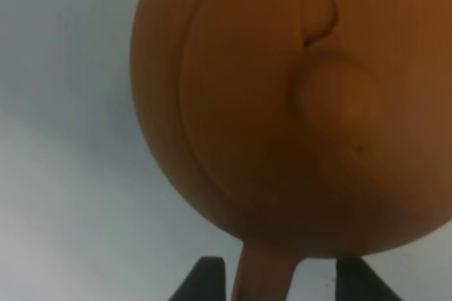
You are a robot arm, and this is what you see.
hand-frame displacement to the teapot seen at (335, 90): right by 0 inches, then up by 2 inches, then back by 1 inch
